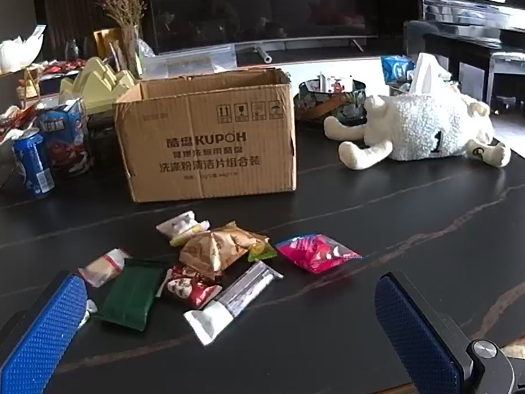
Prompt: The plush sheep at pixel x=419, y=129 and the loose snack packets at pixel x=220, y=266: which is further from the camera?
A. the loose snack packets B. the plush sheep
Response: B

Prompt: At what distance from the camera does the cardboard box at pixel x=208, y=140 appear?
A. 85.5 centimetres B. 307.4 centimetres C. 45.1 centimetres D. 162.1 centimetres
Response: C

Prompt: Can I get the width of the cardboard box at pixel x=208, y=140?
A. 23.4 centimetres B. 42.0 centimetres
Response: A

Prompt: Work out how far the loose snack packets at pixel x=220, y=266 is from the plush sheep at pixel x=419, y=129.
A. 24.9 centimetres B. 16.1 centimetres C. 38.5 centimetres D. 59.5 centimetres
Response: C

